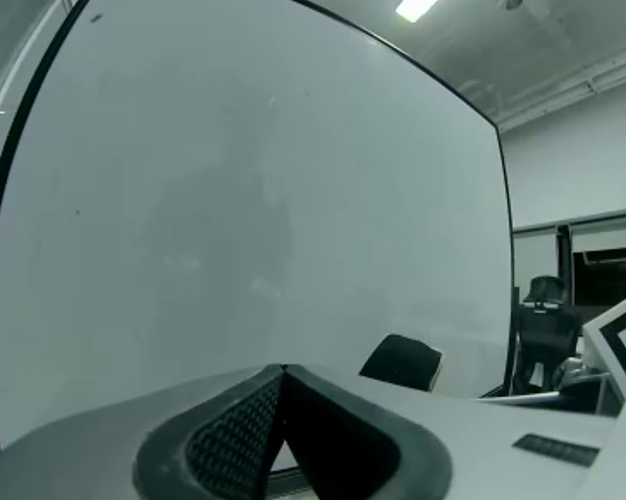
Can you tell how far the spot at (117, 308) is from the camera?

22.8 centimetres

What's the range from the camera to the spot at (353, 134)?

39.7 centimetres

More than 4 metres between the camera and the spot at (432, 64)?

nope

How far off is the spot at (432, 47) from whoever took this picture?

177.5 centimetres

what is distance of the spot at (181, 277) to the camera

26.4 centimetres

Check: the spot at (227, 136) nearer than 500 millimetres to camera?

yep

